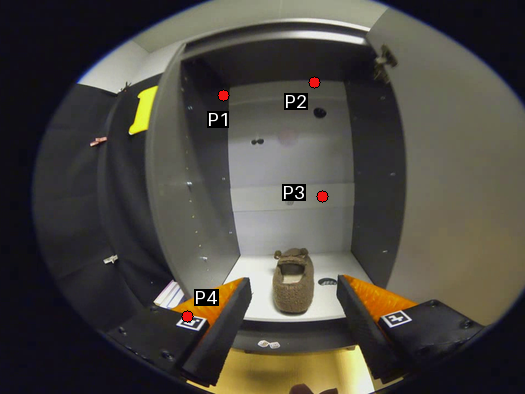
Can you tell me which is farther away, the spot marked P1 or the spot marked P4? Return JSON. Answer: {"value": "spot marked P1"}
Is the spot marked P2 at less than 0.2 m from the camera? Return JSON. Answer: {"value": false}
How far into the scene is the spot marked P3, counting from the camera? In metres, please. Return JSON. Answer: {"value_m": 0.468}
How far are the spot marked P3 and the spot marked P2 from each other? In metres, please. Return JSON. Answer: {"value_m": 0.399}
